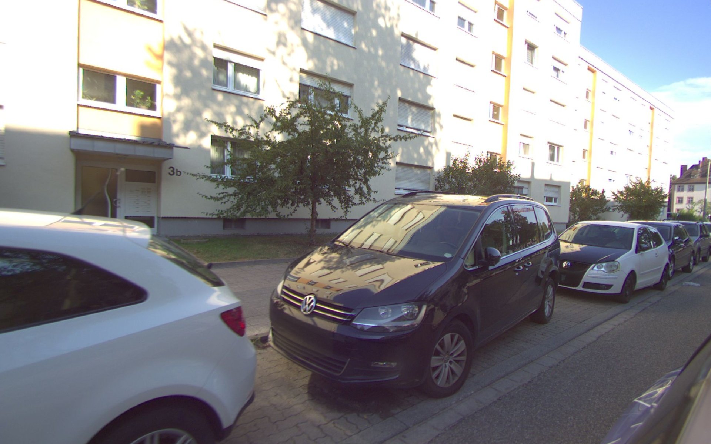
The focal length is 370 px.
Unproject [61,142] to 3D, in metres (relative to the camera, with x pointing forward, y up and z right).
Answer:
(9.36, 1.85, -7.36)

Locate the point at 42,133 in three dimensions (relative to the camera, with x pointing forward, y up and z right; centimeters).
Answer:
(914, 201, -766)

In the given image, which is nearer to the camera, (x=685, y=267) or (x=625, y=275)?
(x=625, y=275)

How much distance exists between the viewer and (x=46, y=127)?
9173 mm

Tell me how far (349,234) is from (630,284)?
565 centimetres

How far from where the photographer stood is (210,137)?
11.5m

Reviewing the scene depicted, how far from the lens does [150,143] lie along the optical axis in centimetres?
960

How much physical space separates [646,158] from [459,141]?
3916 centimetres

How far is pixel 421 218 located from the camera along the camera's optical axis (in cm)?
432

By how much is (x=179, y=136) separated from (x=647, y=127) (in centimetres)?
5260

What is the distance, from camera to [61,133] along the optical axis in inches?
368

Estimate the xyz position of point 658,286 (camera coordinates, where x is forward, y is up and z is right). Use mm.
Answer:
(8165, -1482, 6843)

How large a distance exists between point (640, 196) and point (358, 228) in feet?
131

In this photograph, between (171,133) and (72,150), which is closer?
(72,150)

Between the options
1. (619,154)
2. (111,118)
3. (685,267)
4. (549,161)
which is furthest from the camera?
(619,154)

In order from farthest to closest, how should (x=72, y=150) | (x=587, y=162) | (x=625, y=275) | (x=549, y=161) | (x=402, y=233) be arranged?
(x=587, y=162)
(x=549, y=161)
(x=72, y=150)
(x=625, y=275)
(x=402, y=233)

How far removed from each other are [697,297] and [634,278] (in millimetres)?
1892

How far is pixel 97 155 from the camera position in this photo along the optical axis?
10206 mm

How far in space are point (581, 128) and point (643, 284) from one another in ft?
102

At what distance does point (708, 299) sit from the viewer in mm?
7058

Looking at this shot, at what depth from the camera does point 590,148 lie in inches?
1386

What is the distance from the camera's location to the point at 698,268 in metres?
11.8
